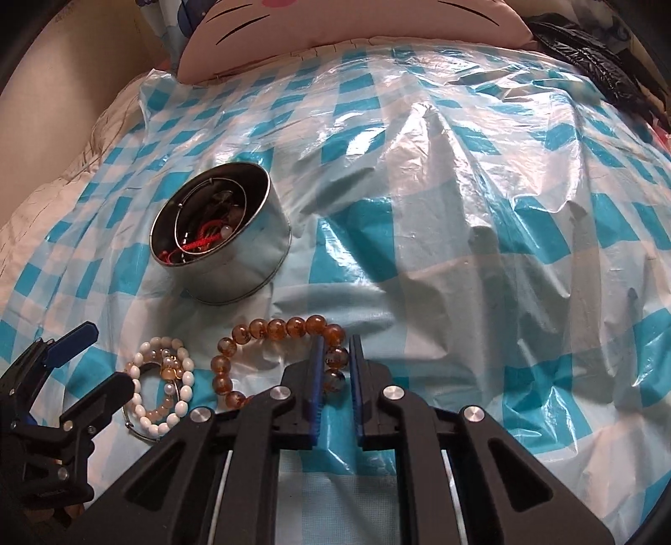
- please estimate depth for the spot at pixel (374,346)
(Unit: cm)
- 12.3 cm
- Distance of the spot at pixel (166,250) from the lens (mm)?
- 157 mm
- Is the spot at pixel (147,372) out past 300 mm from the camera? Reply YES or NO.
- NO
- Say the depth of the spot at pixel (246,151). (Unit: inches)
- 9.7 in
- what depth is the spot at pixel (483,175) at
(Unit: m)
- 0.129 m
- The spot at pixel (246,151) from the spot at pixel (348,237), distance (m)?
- 0.183 m
